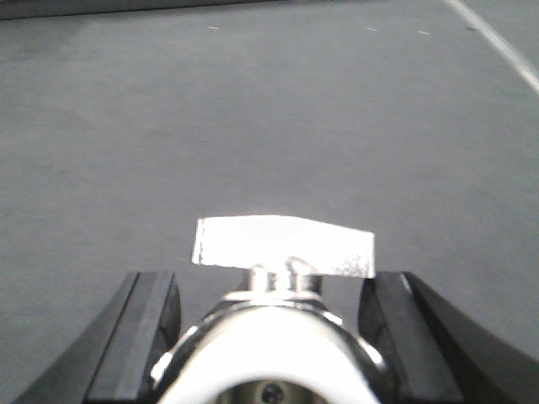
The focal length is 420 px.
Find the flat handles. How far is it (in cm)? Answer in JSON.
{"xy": [282, 244], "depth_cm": 11.1}
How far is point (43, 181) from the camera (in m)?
0.55
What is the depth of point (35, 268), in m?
0.44
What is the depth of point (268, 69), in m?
0.74
